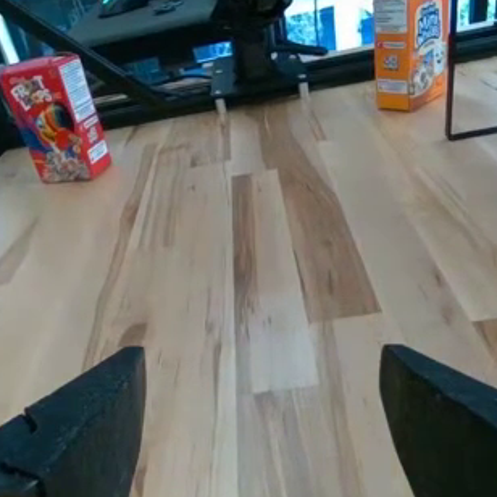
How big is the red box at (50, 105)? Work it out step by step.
Physical size ~ 12.5 cm
Opposite edges: (36, 59), (74, 179)
Apparent size = sqrt((74 - 36)**2 + (179 - 59)**2) = 126 px
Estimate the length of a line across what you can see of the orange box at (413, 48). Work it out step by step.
Physical size ~ 7.7 cm
Opposite edges: (375, 48), (446, 48)
Apparent size = 446 - 375 = 71 px
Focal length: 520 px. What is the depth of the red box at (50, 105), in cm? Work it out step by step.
Depth = focal length * physical size / apparent size = 520 * 12.5 / 126 = 51.6 cm
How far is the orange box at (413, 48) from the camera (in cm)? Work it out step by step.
Depth = focal length * physical size / apparent size = 520 * 7.7 / 71 = 56.4 cm
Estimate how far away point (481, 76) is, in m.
0.605
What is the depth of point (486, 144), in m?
0.461
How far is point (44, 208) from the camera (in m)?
0.534
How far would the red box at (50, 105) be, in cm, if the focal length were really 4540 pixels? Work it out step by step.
Depth = focal length * physical size / apparent size = 4540 * 12.5 / 126 = 450.4 cm
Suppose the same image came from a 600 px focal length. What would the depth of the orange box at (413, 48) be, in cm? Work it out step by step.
Depth = focal length * physical size / apparent size = 600 * 7.7 / 71 = 65.1 cm
